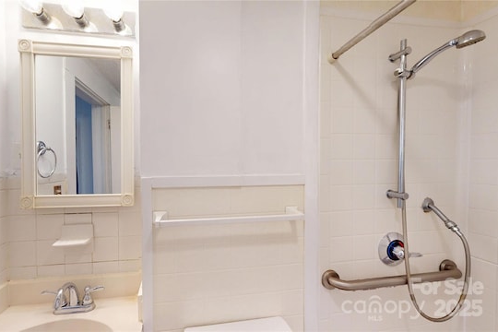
Distance of the vertical shower slide bar located at x=401, y=124 relative to the framed mirror located at x=76, y=124? Report lengths in cm. Round it. Write numbers in words. One hundred twenty-two centimetres
How far back from the lens is the shower hose located at x=410, y=278? Report lengths in cm. Round it. Write numbers in words. One hundred eleven centimetres
Compute the depth of the framed mirror located at x=76, y=124 in camera coordinates. Report lengths in cm. Round it. Write numbers in words. One hundred fifteen centimetres
For this image, determine the depth of the white mirror frame located at x=30, y=136. Report lengths in cm. Round it. Write numbers in words. One hundred twelve centimetres
Estimate the true distance between the spot at pixel x=193, y=183 and the shower hose located at x=410, y=278. Report lengths in cm. Round it. Write numbers in words. Eighty-eight centimetres
Tell me the distance from the camera to the spot at pixel x=208, y=76. Report lengths in cm. Round it. Write numbers in words. One hundred one centimetres
Tell me the distance from the camera to the vertical shower slide bar located at x=401, y=124. Report lengths in cm. Round it. Write numbers in words. One hundred nine centimetres
What's the depth of the soap dish located at x=75, y=235 in this frame? Report lengths in cm. Round it. Write numbers in words. One hundred fourteen centimetres
